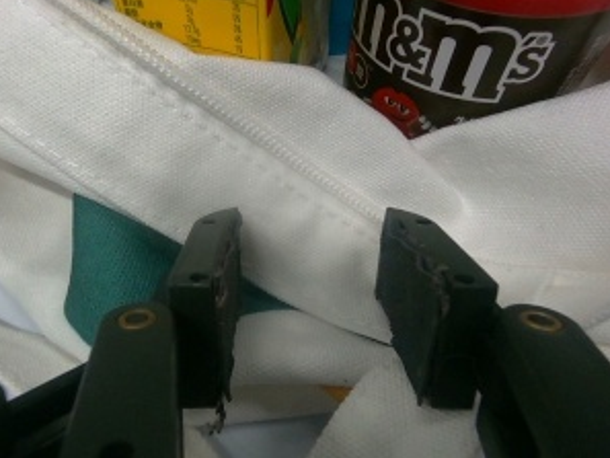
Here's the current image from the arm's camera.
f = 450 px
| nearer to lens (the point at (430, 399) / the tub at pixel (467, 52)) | the point at (430, 399) |
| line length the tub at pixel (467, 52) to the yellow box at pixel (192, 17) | 6 centimeters |
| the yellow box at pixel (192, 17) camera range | 10 centimeters |
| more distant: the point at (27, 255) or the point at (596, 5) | the point at (27, 255) |
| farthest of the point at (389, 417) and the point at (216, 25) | the point at (216, 25) |
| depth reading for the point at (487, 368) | 7 centimeters |
